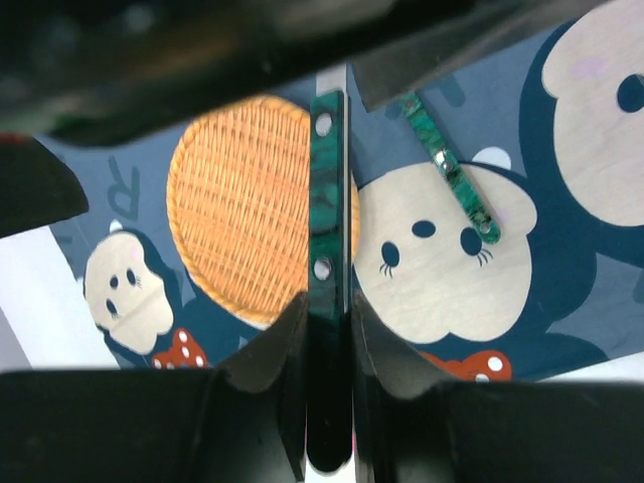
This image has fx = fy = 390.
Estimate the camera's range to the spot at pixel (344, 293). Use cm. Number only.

11.5

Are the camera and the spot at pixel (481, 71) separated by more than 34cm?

No

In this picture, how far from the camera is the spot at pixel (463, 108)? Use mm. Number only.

244

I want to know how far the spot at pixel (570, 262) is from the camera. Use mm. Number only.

236

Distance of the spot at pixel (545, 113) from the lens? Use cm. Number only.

22.5

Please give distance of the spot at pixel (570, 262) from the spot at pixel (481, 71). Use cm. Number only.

12.7

